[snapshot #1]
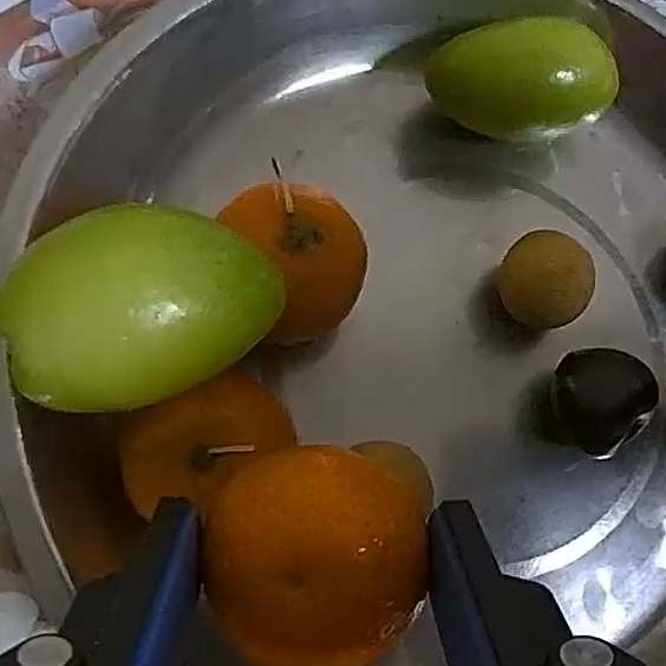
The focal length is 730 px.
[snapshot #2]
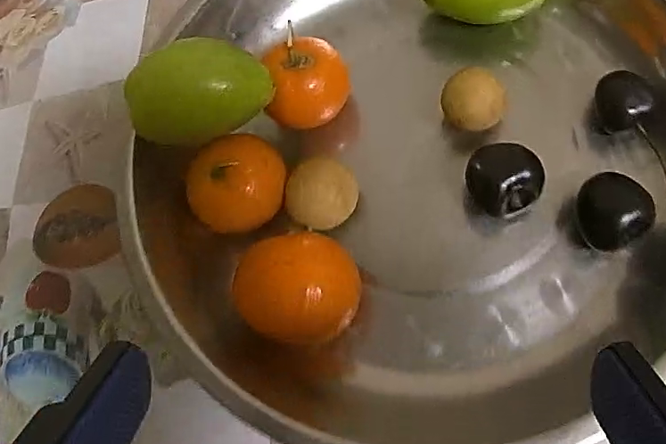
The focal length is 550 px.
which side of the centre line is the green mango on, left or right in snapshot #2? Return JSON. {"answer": "left"}
